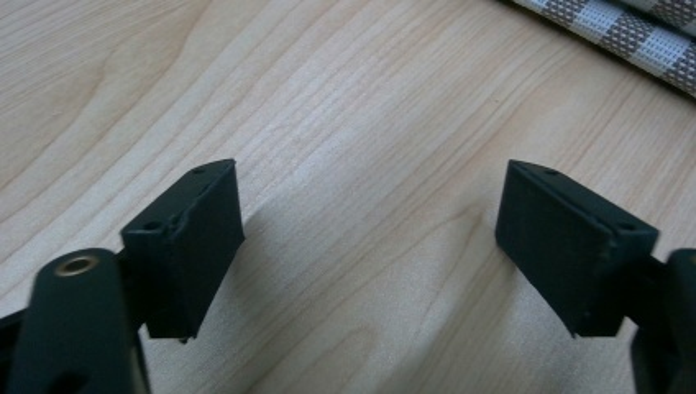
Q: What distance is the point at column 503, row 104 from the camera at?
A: It's roughly 0.127 m from the lens.
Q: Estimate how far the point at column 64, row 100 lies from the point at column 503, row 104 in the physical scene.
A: About 0.153 m, straight-line.
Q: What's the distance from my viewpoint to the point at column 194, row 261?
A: 0.072 m from the camera.
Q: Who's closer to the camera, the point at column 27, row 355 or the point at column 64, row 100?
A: Looks like the point at column 27, row 355.
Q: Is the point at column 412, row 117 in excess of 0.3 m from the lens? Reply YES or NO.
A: NO
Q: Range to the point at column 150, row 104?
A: It's roughly 0.123 m from the lens.
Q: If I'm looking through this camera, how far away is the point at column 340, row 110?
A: Somewhere near 0.124 m.
